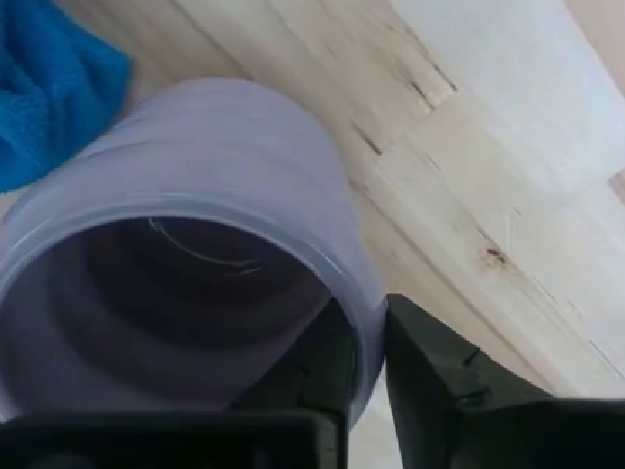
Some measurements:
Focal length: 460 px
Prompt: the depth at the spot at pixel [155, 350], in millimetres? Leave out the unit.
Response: 138

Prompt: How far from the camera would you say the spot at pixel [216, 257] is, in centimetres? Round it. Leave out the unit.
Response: 18

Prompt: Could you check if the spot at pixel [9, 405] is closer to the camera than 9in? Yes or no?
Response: Yes

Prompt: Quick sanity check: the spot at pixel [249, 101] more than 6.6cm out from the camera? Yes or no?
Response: Yes

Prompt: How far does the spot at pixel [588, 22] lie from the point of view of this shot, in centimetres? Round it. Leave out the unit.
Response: 16

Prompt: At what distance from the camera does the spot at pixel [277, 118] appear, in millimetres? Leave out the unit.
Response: 141

